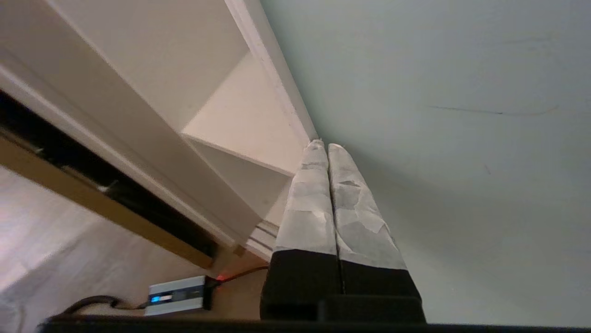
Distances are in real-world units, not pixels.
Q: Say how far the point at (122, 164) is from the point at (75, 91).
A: The straight-line distance between the point at (122, 164) and the point at (75, 91) is 7.4 in.
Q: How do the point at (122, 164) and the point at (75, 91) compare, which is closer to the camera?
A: When the point at (122, 164) and the point at (75, 91) are compared by distance to the camera, the closer is the point at (75, 91).
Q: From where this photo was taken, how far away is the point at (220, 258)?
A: From the lens, the point at (220, 258) is about 41.8 in away.
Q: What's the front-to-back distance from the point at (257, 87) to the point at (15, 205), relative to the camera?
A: The range offset of the point at (15, 205) beyond the point at (257, 87) is 41.4 in.
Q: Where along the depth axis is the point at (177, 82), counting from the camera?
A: From the lens, the point at (177, 82) is about 23.9 in away.
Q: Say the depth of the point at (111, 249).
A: The camera's distance to the point at (111, 249) comes out to 49.0 in.
